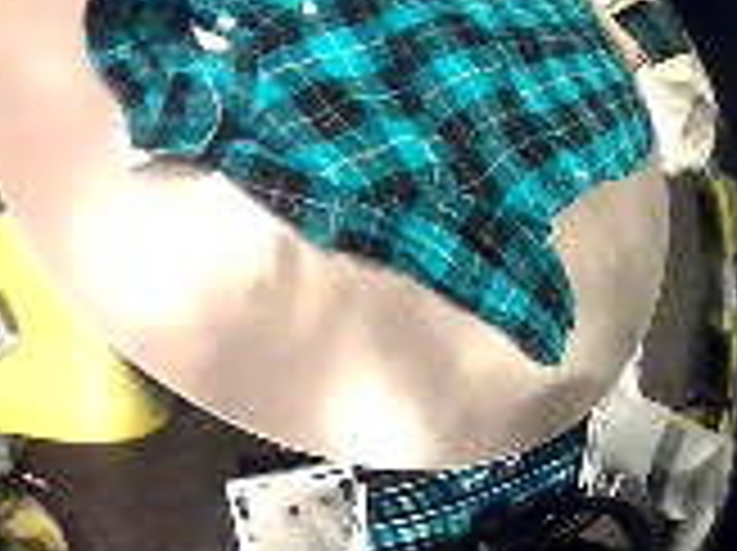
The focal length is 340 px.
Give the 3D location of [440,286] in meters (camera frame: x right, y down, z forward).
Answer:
(0.054, 0.008, 0.279)

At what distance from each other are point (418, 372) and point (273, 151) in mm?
195

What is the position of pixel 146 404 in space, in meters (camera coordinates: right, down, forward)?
(-0.398, 0.256, 0.525)

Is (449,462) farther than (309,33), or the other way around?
(449,462)

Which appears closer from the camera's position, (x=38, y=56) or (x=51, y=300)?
(x=38, y=56)

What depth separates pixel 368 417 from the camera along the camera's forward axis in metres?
0.27

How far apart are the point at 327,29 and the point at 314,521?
431 mm

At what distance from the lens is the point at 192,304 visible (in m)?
0.23

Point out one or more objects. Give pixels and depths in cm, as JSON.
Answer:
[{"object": "plaid shirt", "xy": [382, 51], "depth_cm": 27.0}, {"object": "round table", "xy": [246, 277], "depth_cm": 24.0}]

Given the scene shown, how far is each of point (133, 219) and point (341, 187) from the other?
0.16 meters

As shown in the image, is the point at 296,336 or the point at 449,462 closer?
the point at 296,336

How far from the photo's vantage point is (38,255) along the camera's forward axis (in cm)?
18.5

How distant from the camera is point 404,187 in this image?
261 mm

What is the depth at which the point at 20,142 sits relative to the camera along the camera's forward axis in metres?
0.18

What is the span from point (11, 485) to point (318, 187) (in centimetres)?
147.1

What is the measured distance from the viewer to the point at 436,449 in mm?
290

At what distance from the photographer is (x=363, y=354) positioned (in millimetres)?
268

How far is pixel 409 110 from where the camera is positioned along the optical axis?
10.85 inches
